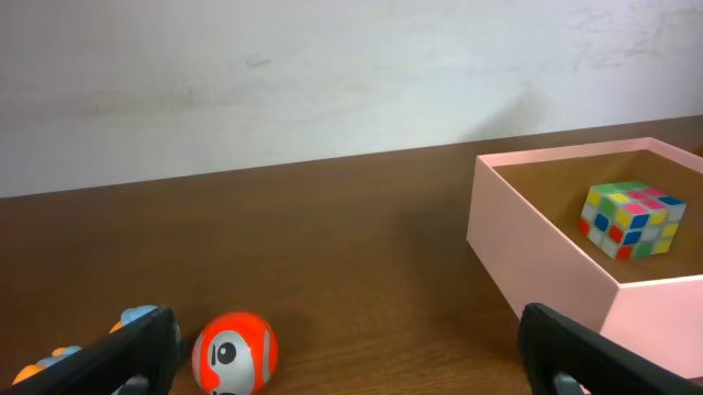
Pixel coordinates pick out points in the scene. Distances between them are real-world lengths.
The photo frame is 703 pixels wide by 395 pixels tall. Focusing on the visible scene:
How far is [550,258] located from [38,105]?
2.269 feet

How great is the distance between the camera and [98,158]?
575 mm

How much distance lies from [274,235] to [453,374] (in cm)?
25.9

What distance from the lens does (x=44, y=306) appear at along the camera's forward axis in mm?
353

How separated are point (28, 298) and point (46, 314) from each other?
0.149ft

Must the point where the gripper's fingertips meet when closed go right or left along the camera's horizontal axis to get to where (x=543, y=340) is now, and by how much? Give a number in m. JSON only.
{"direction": "right", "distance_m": 0.046}

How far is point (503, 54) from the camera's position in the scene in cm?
59.5

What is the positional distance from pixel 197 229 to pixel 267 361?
27.0 cm

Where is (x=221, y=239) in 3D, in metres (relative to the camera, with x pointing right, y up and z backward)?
(-0.162, -0.050, -0.435)

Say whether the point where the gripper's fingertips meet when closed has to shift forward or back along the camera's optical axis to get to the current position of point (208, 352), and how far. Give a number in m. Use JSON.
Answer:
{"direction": "forward", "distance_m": 0.133}

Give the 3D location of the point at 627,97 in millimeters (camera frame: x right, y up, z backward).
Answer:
(518, 192, -666)

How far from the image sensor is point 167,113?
558 mm

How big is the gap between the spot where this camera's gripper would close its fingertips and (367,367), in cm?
20.0

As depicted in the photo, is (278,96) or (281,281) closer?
(281,281)

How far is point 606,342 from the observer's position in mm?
70

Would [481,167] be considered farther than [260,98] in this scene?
No

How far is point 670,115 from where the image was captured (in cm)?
70.1

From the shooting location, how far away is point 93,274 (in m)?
0.393

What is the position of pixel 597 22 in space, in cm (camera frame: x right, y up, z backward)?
(41.0, 29.7, -59.4)

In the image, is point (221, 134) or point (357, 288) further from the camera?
point (221, 134)

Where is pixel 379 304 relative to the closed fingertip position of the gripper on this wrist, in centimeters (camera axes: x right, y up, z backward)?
(2.5, -6.3, -23.0)

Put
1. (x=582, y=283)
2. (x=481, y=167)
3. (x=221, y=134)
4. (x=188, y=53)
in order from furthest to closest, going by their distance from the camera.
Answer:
1. (x=221, y=134)
2. (x=188, y=53)
3. (x=481, y=167)
4. (x=582, y=283)

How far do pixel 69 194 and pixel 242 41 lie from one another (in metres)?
0.379

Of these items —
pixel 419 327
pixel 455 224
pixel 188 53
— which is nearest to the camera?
pixel 419 327

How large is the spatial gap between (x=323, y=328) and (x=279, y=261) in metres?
0.109

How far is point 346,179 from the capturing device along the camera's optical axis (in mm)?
551

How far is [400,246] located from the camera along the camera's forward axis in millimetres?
398
